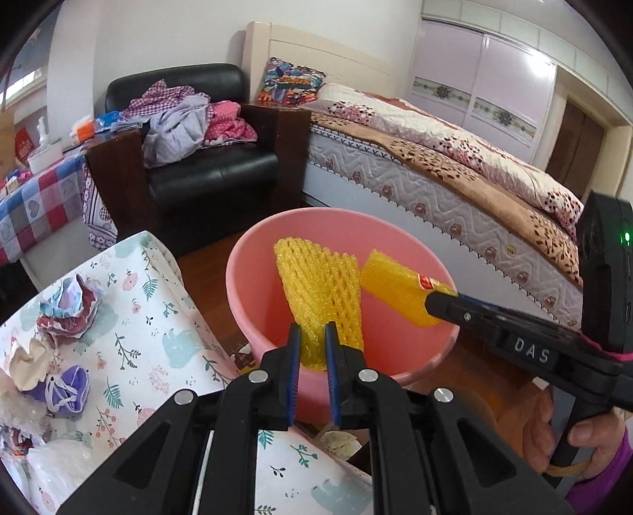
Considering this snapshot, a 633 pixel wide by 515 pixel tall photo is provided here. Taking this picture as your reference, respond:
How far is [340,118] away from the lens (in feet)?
3.412

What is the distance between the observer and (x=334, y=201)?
3.631ft

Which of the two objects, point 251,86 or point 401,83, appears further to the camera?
point 401,83

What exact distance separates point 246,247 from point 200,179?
2.232 ft

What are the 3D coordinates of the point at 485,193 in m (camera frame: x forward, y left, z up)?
(0.628, -0.559, 0.246)

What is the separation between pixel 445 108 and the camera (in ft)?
6.889

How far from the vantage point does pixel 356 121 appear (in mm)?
1016

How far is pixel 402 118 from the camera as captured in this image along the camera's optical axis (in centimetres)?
96.1

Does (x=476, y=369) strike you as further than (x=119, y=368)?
Yes

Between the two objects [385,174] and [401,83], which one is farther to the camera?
[401,83]

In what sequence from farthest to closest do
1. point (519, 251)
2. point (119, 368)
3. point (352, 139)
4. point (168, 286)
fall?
1. point (352, 139)
2. point (519, 251)
3. point (168, 286)
4. point (119, 368)

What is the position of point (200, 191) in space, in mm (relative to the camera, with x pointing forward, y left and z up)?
(756, 397, 269)

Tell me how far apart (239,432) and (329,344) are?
5.6cm

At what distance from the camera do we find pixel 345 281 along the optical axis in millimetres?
146

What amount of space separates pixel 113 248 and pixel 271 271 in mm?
205

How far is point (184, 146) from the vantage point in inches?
27.63

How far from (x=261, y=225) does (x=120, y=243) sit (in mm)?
183

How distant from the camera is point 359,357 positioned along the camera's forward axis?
91mm

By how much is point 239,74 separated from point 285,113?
0.602 m

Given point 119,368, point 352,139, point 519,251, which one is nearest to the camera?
point 119,368

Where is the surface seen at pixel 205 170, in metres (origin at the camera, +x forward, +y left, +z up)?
(0.758, 0.387, 0.349)

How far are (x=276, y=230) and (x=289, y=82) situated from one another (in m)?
1.367

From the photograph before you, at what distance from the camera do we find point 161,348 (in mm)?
167
